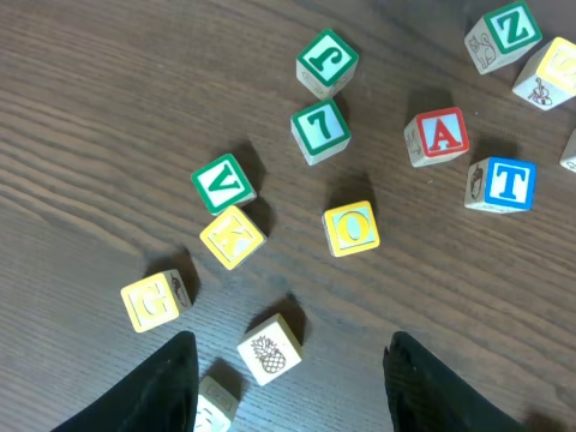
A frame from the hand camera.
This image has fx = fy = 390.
**If one person said the pineapple block at column 268, row 348 is left of the plain yellowish cube at column 156, row 299 and another said the plain yellowish cube at column 156, row 299 is left of the pineapple block at column 268, row 348, which claim would be wrong, the first claim or the second claim?**
the first claim

**Coming at the pineapple block at column 268, row 348 from the side opposite the plain yellowish cube at column 156, row 299: is that the right or left in the camera image?**
right

